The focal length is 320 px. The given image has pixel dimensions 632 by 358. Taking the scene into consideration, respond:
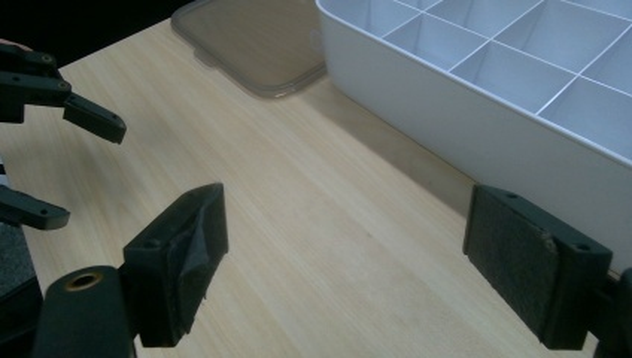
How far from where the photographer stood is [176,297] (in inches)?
2.72

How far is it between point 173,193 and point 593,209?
0.274 meters

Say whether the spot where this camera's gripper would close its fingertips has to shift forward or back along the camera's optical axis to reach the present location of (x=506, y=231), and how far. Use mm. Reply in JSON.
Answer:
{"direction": "back", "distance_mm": 31}

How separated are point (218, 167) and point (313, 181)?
0.267 feet

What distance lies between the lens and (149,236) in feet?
0.226

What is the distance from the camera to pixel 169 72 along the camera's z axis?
348mm

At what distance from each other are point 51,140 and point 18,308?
0.182 metres

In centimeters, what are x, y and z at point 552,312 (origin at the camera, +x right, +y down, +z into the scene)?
(5.1, 2.8, 6.9)

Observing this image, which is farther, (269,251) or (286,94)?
(286,94)

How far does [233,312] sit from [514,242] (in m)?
0.172

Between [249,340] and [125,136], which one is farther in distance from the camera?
[125,136]

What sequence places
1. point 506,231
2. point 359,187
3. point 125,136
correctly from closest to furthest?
1. point 506,231
2. point 359,187
3. point 125,136

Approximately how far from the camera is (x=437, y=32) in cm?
26.5

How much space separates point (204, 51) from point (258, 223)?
0.231m

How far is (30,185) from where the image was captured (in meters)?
0.277

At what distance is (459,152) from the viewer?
22.1 centimetres

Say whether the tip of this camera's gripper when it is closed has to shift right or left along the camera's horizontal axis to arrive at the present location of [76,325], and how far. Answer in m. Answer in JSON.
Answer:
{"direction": "left", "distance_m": 0.047}

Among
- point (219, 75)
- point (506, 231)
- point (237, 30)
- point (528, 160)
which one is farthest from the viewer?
point (237, 30)

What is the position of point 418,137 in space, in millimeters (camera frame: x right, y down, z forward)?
(79, -32, 247)

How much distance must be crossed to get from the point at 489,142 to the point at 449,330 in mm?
112

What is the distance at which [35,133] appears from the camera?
313mm

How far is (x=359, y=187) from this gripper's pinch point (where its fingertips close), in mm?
131

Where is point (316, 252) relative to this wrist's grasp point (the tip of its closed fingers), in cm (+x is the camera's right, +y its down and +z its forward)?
(-0.8, 4.0, 10.5)

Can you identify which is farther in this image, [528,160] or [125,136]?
[125,136]

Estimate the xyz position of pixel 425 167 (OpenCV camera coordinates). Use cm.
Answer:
(8.4, -0.9, 24.4)

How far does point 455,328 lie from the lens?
182 millimetres

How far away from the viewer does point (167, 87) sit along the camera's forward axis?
33.3cm
